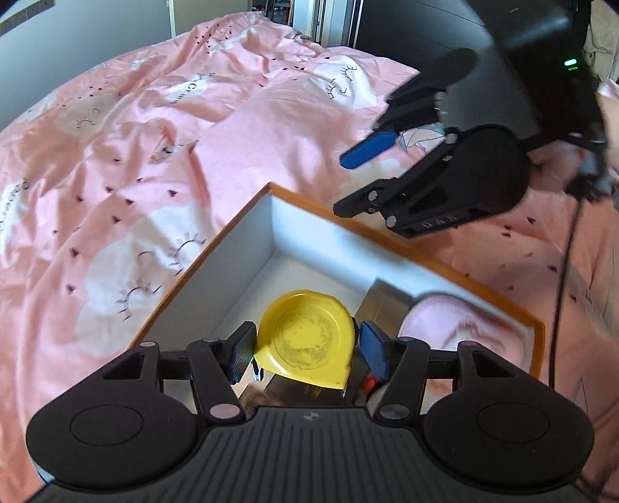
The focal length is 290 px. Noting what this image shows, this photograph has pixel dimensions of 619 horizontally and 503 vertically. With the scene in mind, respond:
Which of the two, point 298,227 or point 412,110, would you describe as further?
point 298,227

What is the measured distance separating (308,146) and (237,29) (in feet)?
2.402

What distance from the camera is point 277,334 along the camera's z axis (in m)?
0.124

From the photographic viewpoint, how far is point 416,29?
3.732ft

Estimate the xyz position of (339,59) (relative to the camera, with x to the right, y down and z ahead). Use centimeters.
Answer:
(5.6, -38.5, 46.0)

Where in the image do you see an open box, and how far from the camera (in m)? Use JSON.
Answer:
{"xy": [293, 231], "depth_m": 0.238}

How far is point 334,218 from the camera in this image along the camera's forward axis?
198 mm

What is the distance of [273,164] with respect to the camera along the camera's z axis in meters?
0.278

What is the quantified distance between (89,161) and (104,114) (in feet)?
0.734

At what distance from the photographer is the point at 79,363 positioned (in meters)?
0.188

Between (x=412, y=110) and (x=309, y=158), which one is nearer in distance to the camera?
(x=412, y=110)

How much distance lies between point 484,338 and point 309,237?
0.525 feet

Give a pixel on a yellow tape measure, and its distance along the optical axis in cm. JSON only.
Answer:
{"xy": [305, 341], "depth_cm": 12.4}

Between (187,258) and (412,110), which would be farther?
(187,258)

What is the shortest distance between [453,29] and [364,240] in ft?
5.257

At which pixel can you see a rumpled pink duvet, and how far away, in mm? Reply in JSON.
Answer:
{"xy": [135, 154], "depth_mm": 351}

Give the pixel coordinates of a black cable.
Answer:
[565, 271]

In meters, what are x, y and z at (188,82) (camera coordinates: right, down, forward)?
(-0.259, -0.373, 0.489)

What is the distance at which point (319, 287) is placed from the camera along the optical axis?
0.276 m

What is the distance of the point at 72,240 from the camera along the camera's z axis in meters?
0.240

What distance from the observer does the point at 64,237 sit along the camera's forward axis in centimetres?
26.3
